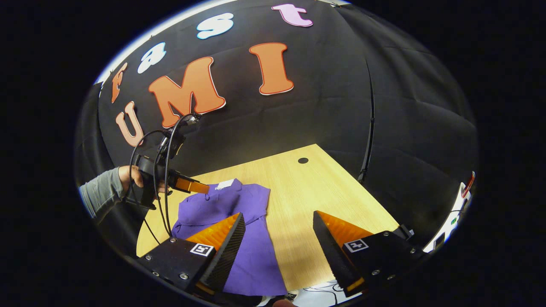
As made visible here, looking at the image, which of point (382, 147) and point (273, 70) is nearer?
point (273, 70)

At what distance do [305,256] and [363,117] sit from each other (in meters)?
0.81

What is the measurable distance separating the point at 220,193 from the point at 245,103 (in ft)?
1.54

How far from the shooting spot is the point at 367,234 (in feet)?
0.25

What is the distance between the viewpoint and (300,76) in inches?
19.96

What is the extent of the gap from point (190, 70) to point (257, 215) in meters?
0.70

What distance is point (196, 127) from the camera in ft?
1.85

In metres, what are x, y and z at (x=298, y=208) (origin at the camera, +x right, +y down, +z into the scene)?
(0.081, 0.192, 0.424)

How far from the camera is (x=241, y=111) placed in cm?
57.5

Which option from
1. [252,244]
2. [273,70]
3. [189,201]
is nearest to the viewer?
[252,244]

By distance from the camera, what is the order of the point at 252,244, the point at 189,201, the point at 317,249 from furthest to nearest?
1. the point at 189,201
2. the point at 252,244
3. the point at 317,249

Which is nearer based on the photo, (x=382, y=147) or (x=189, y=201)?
(x=189, y=201)

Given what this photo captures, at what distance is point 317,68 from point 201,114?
0.58 meters

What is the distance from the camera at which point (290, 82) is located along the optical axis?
52.3 centimetres

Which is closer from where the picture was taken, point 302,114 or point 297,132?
point 302,114

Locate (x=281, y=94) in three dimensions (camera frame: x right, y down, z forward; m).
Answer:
(0.034, -0.325, 0.556)

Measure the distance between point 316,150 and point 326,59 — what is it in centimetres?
57.4

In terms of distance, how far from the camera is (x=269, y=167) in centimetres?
70.9

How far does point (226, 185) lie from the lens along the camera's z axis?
61.7 centimetres

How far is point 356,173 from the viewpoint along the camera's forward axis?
90.3cm

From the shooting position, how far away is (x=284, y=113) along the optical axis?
630 millimetres

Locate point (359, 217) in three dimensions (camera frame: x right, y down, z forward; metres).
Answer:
(0.259, 0.205, 0.318)

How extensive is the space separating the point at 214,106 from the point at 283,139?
1.332ft
